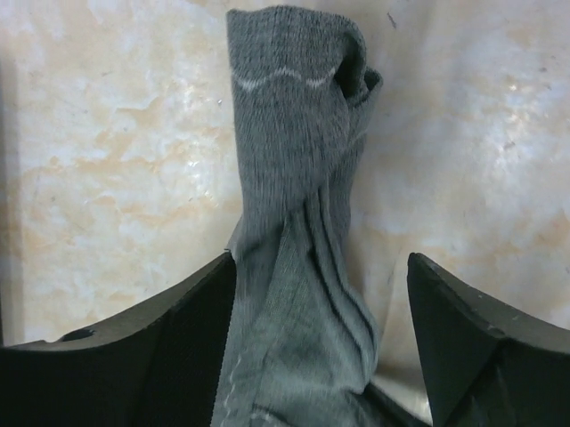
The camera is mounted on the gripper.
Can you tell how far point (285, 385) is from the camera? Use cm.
24.0 cm

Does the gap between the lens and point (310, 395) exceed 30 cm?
no

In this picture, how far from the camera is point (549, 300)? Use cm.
18.9 cm

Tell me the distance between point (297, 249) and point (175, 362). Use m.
0.112 m

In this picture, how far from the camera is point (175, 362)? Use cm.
9.0 cm

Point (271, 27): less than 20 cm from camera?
yes

